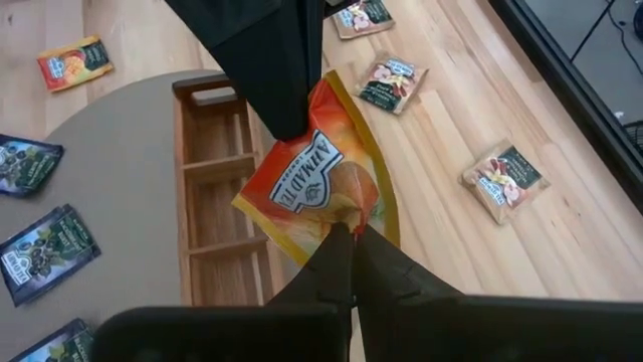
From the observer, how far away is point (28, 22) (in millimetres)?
420

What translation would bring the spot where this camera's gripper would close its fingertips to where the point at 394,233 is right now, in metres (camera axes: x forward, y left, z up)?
(0.000, -0.015, 0.002)

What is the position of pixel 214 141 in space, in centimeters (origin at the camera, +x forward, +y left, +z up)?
(34.4, 11.0, 4.4)

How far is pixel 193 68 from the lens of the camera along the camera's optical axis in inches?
15.45

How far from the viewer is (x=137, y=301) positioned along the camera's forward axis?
0.957 ft

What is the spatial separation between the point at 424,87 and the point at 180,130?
273 millimetres

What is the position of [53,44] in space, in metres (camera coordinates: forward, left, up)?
(0.406, 0.333, 0.174)

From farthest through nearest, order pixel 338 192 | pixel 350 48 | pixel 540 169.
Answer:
pixel 350 48, pixel 540 169, pixel 338 192

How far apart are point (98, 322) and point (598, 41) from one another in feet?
6.80

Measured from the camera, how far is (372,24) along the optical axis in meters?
0.42

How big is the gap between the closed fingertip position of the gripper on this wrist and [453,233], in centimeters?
24.3

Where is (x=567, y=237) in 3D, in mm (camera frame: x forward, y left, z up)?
(316, -243, -53)

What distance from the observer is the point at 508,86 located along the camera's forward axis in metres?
0.38

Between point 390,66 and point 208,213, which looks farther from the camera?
point 390,66

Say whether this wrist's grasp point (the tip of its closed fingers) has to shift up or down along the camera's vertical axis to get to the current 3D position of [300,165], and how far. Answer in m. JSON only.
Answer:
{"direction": "up", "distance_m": 0.024}

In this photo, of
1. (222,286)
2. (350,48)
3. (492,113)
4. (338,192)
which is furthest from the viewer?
(350,48)

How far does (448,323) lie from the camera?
42 millimetres

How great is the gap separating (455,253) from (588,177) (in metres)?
0.17

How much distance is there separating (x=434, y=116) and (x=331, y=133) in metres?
0.30

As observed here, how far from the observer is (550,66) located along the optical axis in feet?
1.24

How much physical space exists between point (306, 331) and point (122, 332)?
0.066ft

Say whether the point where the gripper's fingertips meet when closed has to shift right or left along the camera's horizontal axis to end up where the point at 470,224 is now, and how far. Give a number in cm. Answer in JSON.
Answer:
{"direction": "right", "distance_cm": 14.0}

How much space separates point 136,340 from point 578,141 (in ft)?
1.47

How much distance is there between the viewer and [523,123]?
36.6cm

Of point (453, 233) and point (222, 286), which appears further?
point (453, 233)

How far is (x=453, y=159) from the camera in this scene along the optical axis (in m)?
0.35
